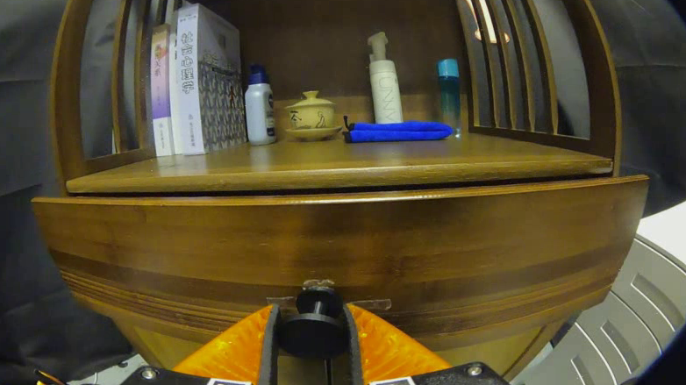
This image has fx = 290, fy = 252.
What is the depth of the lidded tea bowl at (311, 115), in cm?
42.0
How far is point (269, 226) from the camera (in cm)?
16.3
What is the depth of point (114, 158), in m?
0.292
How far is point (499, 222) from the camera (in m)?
0.145
